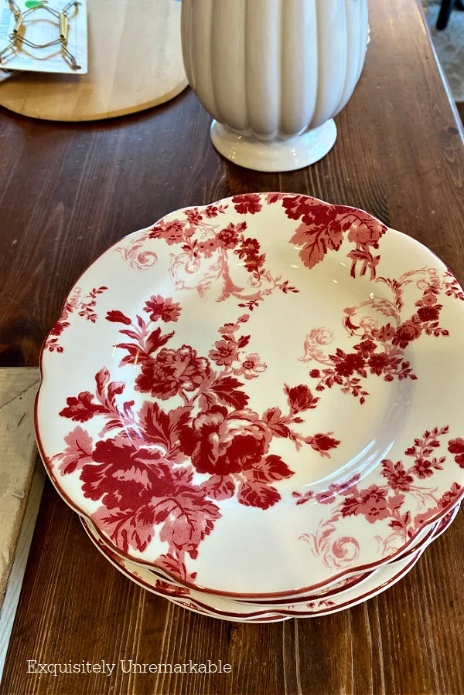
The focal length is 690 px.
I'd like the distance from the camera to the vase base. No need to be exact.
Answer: Roughly 62 cm
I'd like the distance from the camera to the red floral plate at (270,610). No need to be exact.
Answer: Roughly 39 cm
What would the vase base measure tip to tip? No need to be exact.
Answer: Roughly 10 cm
